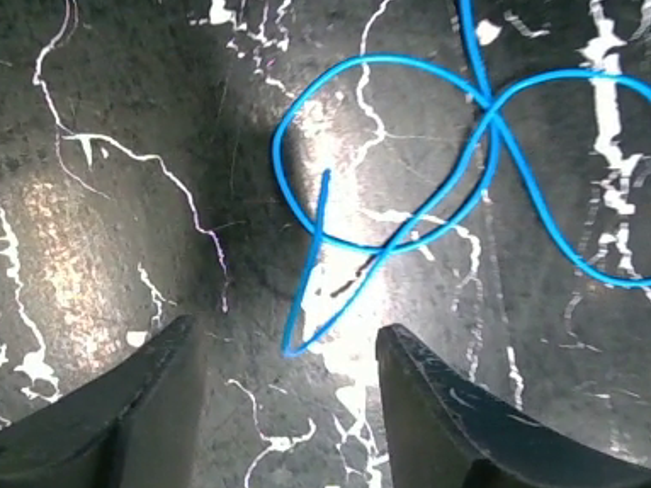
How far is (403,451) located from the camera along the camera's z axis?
12.6cm

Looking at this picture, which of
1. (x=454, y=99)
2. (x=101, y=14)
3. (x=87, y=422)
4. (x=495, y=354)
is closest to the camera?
(x=87, y=422)

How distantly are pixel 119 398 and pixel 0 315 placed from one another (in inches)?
4.51

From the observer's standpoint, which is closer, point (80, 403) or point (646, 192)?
point (80, 403)

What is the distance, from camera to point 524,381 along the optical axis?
0.728 feet

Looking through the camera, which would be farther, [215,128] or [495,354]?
[495,354]

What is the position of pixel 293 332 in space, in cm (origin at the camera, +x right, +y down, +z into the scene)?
(-1.0, 2.7, 20.5)

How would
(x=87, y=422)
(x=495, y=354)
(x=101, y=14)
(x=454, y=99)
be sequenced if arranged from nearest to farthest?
(x=87, y=422), (x=101, y=14), (x=454, y=99), (x=495, y=354)

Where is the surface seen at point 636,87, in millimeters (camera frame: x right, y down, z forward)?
(94, -47, 203)

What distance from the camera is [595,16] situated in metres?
0.197

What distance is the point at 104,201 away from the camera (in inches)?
7.34

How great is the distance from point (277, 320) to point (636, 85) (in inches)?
5.12

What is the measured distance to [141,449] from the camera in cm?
9.1

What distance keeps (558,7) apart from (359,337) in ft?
0.375

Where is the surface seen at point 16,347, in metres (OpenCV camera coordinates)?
(-0.092, 0.031, 0.192)

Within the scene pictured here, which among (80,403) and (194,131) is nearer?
(80,403)

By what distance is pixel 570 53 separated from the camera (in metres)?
0.198

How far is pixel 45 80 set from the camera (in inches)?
6.95

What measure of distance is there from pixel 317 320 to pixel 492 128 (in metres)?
0.078

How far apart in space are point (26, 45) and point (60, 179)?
0.120 feet

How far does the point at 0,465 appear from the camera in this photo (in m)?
0.070

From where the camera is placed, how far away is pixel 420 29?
18.9 centimetres

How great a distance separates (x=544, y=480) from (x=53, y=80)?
0.524 ft
